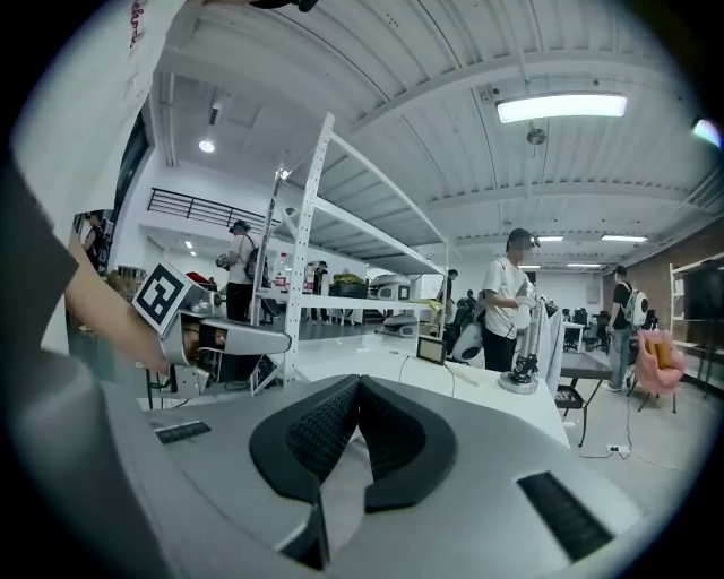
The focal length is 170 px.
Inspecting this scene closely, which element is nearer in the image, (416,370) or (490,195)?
(416,370)

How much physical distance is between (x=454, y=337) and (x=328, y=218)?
2.759 meters

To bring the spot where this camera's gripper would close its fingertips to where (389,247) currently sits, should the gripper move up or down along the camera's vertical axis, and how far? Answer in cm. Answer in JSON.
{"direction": "up", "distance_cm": 36.6}

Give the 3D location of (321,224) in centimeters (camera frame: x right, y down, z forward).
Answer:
(-23.0, -37.0, 94.1)

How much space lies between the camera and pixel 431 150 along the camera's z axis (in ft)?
5.642

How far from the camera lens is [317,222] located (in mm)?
909

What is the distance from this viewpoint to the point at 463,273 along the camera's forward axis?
4.761m

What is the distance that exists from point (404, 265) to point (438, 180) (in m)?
1.672

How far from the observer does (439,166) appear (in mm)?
1971

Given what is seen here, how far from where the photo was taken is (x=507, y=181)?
72.55 inches

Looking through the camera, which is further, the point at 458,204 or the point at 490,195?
the point at 458,204

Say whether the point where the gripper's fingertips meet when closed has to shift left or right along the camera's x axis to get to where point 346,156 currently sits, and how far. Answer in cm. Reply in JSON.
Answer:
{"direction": "left", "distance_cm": 8.1}

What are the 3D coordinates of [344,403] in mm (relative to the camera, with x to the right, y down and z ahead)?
(-10, 69, 90)

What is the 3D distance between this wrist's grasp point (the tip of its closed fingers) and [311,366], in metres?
0.583

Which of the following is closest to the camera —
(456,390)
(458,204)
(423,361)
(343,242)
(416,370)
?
(456,390)

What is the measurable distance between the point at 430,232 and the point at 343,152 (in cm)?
135.4

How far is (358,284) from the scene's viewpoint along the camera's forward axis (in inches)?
52.33

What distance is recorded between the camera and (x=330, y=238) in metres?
1.170

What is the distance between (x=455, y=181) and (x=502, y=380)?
2792mm

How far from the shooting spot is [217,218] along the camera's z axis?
4280 millimetres

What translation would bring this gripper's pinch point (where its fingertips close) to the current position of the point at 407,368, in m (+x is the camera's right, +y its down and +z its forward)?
(0.199, 0.279, 0.554)

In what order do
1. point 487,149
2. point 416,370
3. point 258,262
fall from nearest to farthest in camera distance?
point 416,370
point 258,262
point 487,149

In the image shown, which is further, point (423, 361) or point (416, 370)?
point (423, 361)

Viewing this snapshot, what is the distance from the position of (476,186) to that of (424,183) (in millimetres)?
843

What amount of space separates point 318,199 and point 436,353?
0.858 metres

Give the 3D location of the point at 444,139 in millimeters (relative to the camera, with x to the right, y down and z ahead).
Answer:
(961, -1739, 1504)

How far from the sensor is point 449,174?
207.7 centimetres
